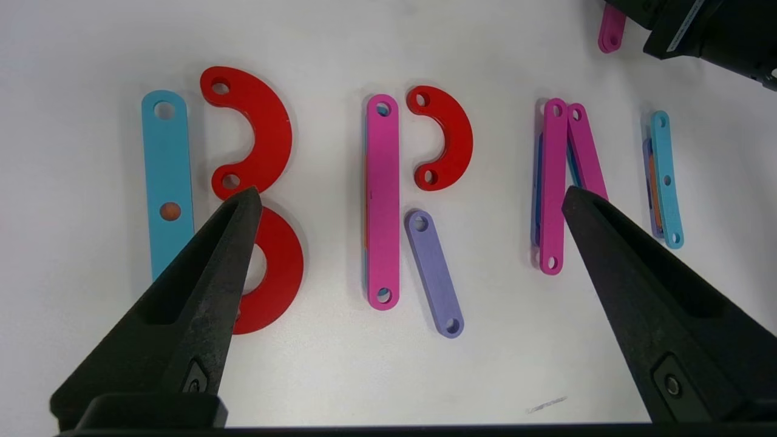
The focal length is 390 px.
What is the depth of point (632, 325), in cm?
8.8
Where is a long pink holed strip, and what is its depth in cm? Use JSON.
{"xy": [384, 222], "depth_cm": 23.8}
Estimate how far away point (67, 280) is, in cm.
18.7
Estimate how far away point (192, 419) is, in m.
0.06
